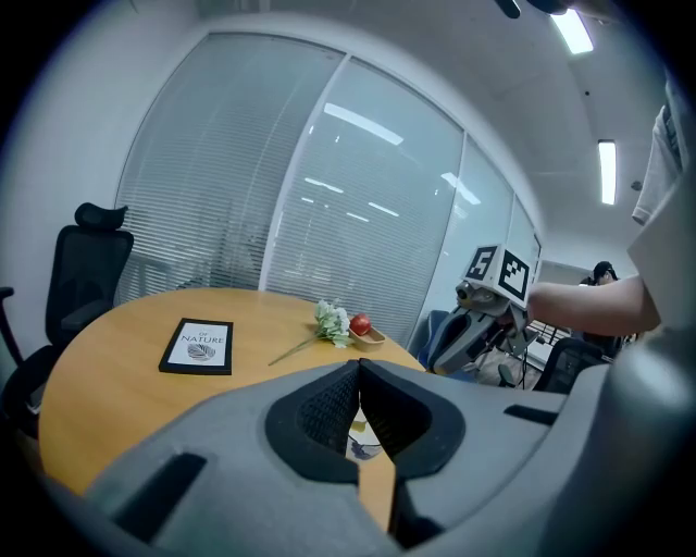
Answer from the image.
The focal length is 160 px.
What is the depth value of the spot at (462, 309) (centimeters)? The range from the camera to the spot at (462, 309) is 22.4 centimeters.
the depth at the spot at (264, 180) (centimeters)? In this image, the depth of the spot at (264, 180) is roughly 68.6 centimeters.
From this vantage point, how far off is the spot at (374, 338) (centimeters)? The spot at (374, 338) appears at a camera distance of 61.0 centimeters.
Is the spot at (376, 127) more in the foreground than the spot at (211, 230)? No.
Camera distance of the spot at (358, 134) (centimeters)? The photo places the spot at (358, 134) at a depth of 74.9 centimeters.
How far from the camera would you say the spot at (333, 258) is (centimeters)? From where the picture was taken, the spot at (333, 258) is about 87.7 centimeters away.
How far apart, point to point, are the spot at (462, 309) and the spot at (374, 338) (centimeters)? Straight-line distance, the spot at (462, 309) to the spot at (374, 338): 43.6 centimeters.
